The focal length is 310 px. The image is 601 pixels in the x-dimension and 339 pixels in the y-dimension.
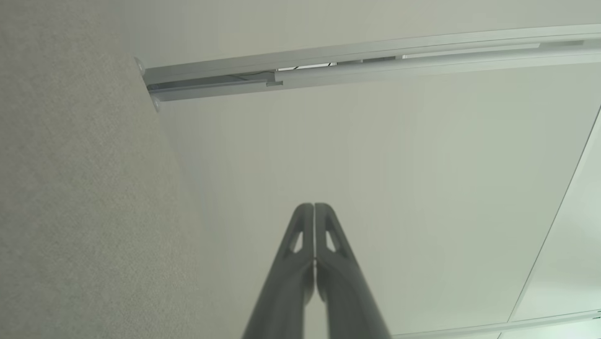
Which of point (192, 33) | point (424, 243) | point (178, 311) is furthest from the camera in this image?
point (424, 243)

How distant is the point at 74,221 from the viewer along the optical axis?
0.20 meters

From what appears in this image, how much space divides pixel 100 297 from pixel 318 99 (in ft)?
1.69

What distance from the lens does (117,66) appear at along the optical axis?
27.3cm

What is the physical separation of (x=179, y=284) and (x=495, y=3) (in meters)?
0.66

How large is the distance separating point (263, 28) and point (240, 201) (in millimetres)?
412

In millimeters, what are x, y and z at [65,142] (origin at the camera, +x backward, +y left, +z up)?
(-200, 149, 17)

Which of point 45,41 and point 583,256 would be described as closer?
point 45,41

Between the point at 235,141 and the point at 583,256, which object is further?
the point at 583,256

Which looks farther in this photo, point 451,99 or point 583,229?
point 583,229

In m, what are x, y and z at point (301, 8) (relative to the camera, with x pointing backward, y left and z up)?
(-0.535, -0.002, 0.281)

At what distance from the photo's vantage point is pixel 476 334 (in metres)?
1.04

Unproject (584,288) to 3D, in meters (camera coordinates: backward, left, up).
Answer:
(-0.905, -0.913, -0.383)

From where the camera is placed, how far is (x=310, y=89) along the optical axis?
0.62m

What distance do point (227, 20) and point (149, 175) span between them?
0.36 metres

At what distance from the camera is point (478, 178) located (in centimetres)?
70.1

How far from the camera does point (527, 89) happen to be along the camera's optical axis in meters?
0.59

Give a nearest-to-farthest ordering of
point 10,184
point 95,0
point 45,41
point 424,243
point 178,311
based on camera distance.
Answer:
point 10,184
point 45,41
point 95,0
point 178,311
point 424,243

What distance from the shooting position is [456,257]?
856mm

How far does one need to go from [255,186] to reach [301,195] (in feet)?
0.38

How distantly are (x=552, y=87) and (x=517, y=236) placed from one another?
43.0 cm

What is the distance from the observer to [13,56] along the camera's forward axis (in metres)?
0.17

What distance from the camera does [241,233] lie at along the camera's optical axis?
83.7 cm
